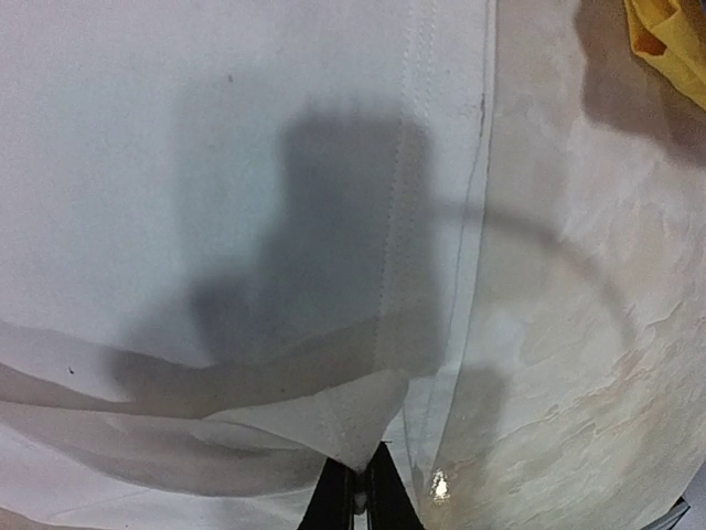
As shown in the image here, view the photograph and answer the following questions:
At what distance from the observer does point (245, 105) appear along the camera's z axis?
84mm

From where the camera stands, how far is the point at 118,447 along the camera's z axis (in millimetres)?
113

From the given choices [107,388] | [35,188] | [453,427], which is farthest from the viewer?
[453,427]

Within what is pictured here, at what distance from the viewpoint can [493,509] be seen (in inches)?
6.07

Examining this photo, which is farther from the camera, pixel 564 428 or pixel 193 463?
pixel 564 428

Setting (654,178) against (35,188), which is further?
(654,178)

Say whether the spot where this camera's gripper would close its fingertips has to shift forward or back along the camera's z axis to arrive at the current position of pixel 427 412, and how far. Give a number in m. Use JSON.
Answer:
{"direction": "forward", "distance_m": 0.030}

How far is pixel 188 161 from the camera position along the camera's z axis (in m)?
0.086

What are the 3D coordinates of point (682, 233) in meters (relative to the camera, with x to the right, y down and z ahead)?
(0.139, -0.013, 0.117)

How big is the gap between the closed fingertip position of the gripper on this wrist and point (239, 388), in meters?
0.043

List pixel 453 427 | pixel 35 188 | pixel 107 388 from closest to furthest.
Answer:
pixel 35 188, pixel 107 388, pixel 453 427

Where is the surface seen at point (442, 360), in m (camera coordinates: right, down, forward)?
(0.028, 0.031, 0.116)

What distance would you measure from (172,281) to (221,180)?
0.102 feet

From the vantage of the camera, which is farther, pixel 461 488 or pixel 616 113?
pixel 461 488

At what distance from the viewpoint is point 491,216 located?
0.103 m

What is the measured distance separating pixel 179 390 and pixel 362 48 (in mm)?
113

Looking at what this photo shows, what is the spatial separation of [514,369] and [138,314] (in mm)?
125

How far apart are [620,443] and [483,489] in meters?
0.089

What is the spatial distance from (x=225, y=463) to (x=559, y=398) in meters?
0.134

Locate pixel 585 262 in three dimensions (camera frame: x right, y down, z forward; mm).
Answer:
(79, 0, 113)

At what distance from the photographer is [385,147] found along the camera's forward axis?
0.304 ft

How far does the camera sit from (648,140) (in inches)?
4.01

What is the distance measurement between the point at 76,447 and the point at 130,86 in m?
0.137

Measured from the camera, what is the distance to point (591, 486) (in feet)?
0.550

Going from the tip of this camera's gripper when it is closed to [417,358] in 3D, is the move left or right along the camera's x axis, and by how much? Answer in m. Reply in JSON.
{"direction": "right", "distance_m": 0.018}

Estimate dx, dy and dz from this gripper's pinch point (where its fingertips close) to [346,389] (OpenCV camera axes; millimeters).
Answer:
(-4, -13, 21)

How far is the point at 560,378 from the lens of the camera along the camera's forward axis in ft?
0.422
